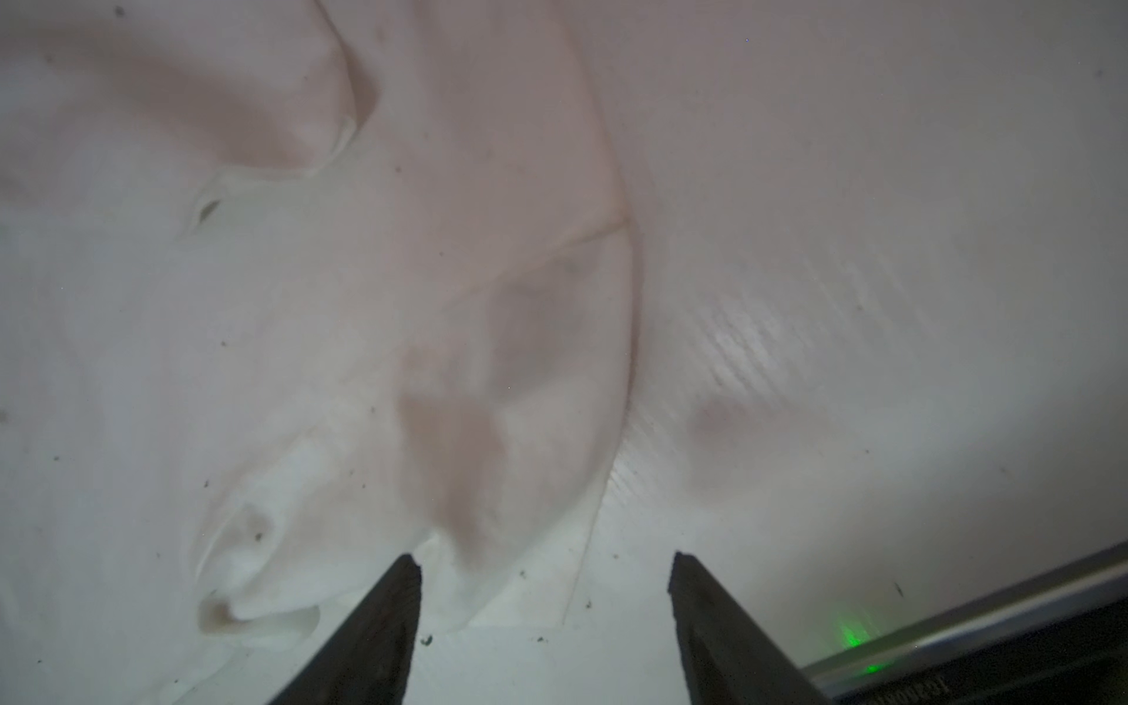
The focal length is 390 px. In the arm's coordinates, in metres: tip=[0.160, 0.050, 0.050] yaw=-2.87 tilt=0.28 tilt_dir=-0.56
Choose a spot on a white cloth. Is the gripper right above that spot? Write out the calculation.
White cloth: at (315, 373)
Spot straight below the gripper: (562, 476)
Error right in the picture: about -0.085 m
Error up in the picture: about 0.031 m
Picture right, in the arm's axes = (cos(yaw), sin(yaw)) = (cos(-2.87), sin(-2.87)) = (-0.963, -0.268)
Picture up, in the arm's axes = (-sin(yaw), cos(yaw)) = (0.268, -0.963)
Move = error right * picture right + error up * picture up = -0.085 * (-0.963, -0.268) + 0.031 * (0.268, -0.963) = (0.090, -0.007) m
Target = tip + move = (0.160, 0.050) + (0.090, -0.007) = (0.250, 0.043) m
Length of the move = sqrt(0.090^2 + (-0.007)^2) = 0.090 m
Lined up (within 0.02 m)? 0.090 >= 0.02, so no
